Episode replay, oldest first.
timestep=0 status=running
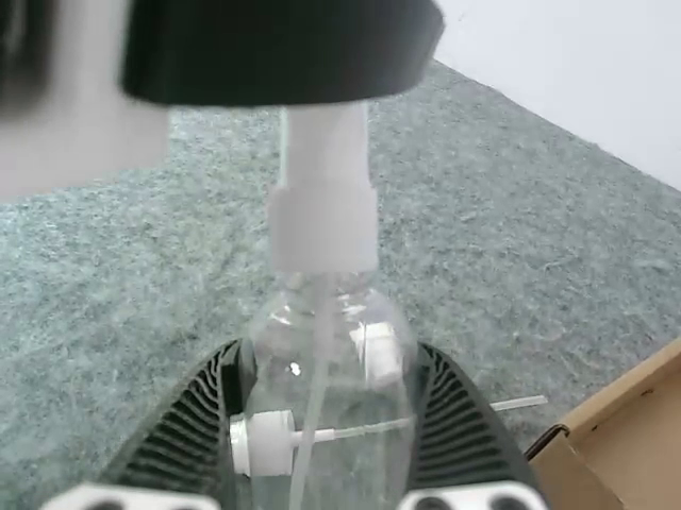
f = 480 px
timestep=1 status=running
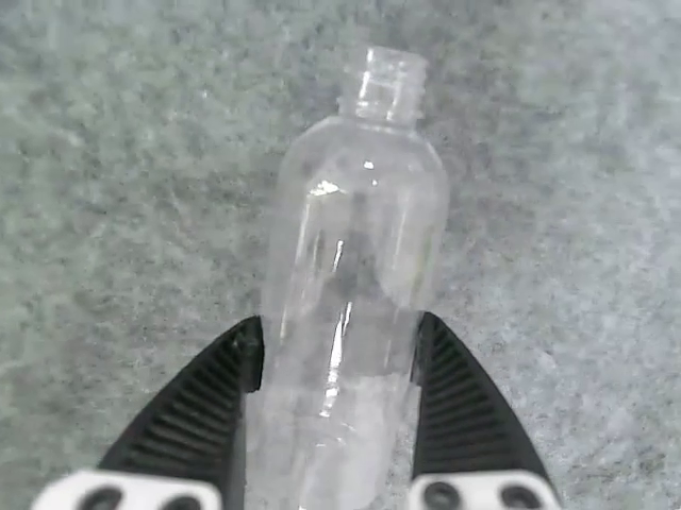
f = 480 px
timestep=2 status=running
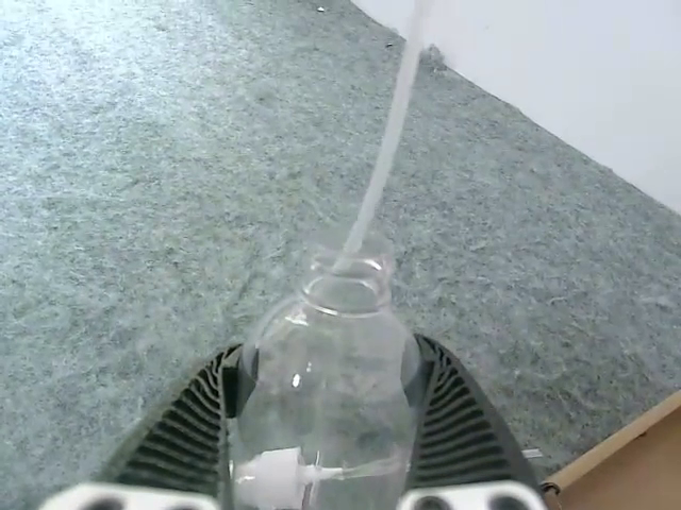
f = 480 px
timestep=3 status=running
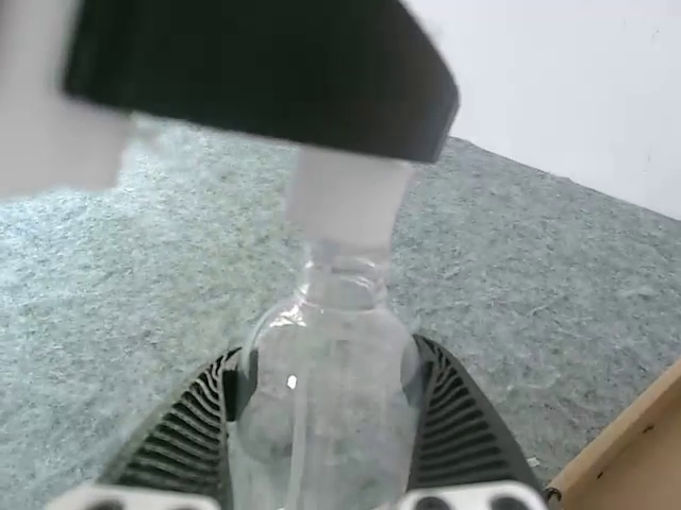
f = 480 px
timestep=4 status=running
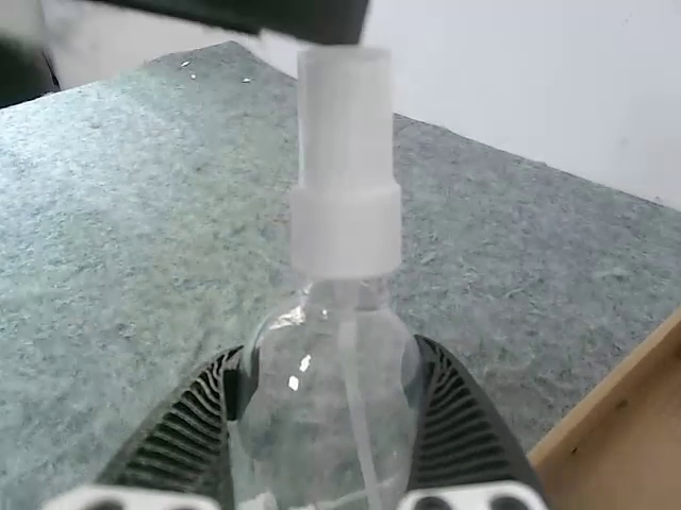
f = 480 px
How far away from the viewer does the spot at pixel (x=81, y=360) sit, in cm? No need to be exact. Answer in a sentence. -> The camera is separated from the spot at pixel (x=81, y=360) by 25 cm.
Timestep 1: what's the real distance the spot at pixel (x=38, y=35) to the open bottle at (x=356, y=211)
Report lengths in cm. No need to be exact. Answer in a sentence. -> The Euclidean distance from the spot at pixel (x=38, y=35) to the open bottle at (x=356, y=211) measures 9 cm.
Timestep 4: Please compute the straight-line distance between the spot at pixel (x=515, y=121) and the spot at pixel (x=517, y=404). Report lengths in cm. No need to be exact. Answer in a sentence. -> A straight line from the spot at pixel (x=515, y=121) to the spot at pixel (x=517, y=404) would be 33 cm long.
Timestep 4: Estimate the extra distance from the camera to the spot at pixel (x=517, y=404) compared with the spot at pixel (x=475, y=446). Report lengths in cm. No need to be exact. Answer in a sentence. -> The range offset of the spot at pixel (x=517, y=404) beyond the spot at pixel (x=475, y=446) is 17 cm.
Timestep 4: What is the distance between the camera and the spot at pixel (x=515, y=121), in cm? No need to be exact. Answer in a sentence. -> The z-distance from the camera to the spot at pixel (x=515, y=121) is 49 cm.
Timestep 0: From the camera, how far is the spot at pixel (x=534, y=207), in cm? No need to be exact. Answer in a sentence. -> The distance from the camera to the spot at pixel (x=534, y=207) is 42 cm.
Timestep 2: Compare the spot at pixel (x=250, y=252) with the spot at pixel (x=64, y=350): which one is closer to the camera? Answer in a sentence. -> Checking the spot at pixel (x=250, y=252) against the spot at pixel (x=64, y=350), the one with less depth is the spot at pixel (x=64, y=350).
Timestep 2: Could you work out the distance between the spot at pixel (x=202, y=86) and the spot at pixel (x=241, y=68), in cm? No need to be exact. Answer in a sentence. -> The distance separating the spot at pixel (x=202, y=86) and the spot at pixel (x=241, y=68) is roughly 4 cm.
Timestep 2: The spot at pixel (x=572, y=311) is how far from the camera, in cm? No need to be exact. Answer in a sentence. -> The spot at pixel (x=572, y=311) appears at a camera distance of 29 cm.
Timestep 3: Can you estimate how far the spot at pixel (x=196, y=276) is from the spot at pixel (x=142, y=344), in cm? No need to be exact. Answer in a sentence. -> The actual distance between the spot at pixel (x=142, y=344) and the spot at pixel (x=196, y=276) is close to 5 cm.
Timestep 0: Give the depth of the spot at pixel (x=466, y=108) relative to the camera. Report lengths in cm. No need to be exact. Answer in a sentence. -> The spot at pixel (x=466, y=108) lies at roughly 51 cm from the camera.
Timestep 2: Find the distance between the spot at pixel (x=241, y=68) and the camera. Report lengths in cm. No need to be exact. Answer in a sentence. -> The distance between the lens and the spot at pixel (x=241, y=68) is 39 cm.
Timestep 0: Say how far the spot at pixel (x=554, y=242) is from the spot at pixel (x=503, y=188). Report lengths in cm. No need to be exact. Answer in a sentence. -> Between the spot at pixel (x=554, y=242) and the spot at pixel (x=503, y=188), the distance is 7 cm.
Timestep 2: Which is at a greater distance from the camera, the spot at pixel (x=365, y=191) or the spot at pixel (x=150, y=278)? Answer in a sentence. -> In terms of distance to the camera, between the spot at pixel (x=365, y=191) and the spot at pixel (x=150, y=278) the larger belongs to the spot at pixel (x=365, y=191).
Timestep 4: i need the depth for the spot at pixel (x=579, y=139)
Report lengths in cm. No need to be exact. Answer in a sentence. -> In camera coordinates, the spot at pixel (x=579, y=139) has a depth of 46 cm.
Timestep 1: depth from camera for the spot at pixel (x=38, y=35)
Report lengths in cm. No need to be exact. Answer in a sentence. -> The image puts the spot at pixel (x=38, y=35) at a depth of 12 cm.
